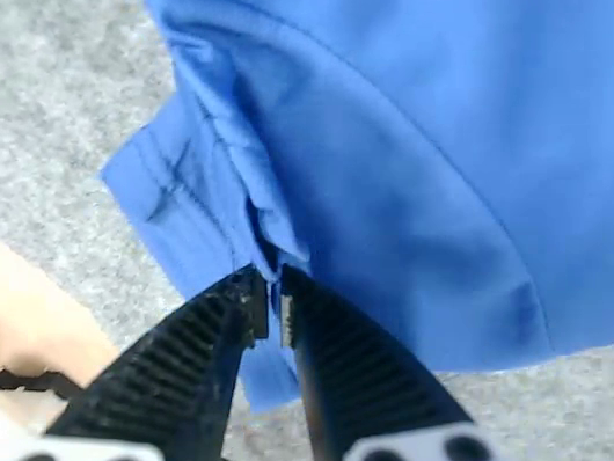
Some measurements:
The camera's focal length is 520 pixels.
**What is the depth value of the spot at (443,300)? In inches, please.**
5.7 inches from the camera.

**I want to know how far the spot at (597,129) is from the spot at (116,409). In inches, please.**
About 4.6 inches apart.

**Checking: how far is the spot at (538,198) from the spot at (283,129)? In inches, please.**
Looks like 2.6 inches.

